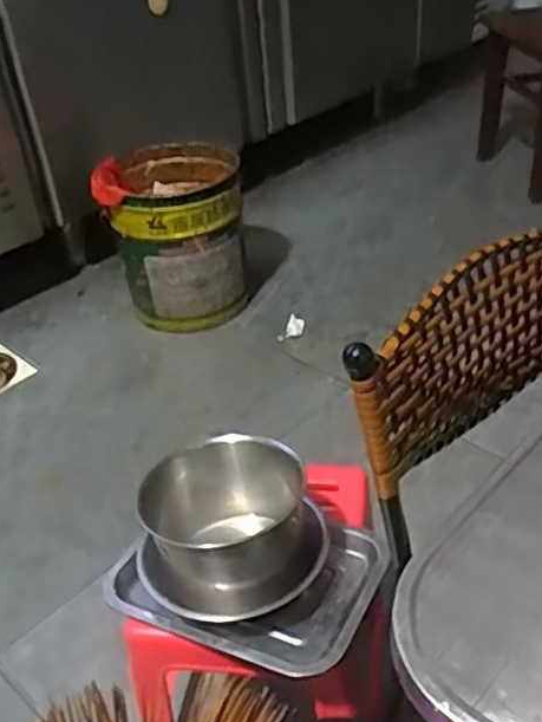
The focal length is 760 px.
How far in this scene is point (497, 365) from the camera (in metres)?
0.740

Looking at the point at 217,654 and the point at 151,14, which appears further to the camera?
the point at 151,14

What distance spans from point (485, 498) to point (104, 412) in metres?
1.047

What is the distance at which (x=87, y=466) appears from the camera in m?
1.367

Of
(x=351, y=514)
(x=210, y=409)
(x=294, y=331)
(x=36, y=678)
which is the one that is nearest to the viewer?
(x=351, y=514)

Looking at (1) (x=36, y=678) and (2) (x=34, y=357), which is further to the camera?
(2) (x=34, y=357)

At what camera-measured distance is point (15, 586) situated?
1197 millimetres

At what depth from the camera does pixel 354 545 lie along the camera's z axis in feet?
2.549

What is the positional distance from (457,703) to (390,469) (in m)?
0.268

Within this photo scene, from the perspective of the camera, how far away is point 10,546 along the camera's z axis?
47.71 inches

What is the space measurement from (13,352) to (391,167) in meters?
1.226

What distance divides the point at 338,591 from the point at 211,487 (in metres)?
0.166

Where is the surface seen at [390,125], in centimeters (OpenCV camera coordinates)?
(39.9, -78.2, 258.5)

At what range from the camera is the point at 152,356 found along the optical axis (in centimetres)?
162.3

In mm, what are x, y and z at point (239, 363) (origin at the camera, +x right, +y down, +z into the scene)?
(-66, 6, 1599)

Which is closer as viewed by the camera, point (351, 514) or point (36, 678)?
point (351, 514)

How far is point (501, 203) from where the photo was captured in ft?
6.851

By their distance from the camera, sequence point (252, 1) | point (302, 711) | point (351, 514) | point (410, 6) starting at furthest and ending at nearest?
point (410, 6) > point (252, 1) > point (351, 514) > point (302, 711)

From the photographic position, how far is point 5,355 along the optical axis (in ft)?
5.496

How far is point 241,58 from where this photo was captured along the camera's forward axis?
6.667ft

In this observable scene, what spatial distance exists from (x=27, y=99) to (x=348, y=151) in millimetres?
1179

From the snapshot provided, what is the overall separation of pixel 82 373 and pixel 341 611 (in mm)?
1056

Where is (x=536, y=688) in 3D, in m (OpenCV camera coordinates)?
(0.139, 0.171, 0.388)
